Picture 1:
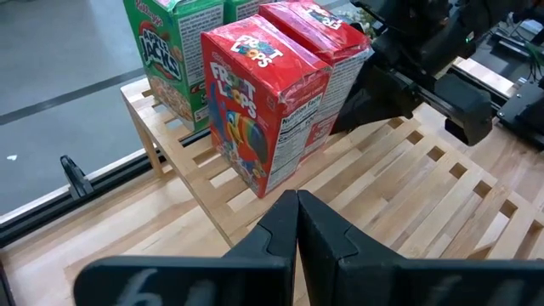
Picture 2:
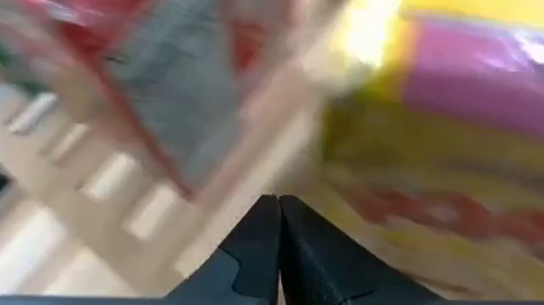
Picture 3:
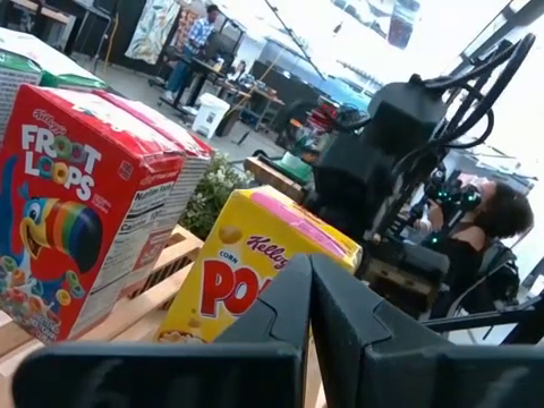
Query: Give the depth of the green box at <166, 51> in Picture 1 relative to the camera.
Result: 209 mm.
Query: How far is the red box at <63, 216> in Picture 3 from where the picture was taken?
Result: 180 mm.
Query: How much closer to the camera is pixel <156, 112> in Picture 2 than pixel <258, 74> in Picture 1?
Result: 37 mm.
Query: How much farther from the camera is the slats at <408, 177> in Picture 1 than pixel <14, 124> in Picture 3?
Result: 94 mm.
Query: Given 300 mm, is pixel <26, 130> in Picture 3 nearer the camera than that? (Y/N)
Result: Y.
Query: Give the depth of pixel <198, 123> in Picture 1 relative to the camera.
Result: 259 mm.
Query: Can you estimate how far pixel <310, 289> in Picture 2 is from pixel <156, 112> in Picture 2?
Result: 62 mm.
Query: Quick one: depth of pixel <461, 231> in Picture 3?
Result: 2076 mm.
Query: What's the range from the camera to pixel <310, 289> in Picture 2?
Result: 75 mm.
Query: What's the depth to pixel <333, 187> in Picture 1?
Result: 254 mm.
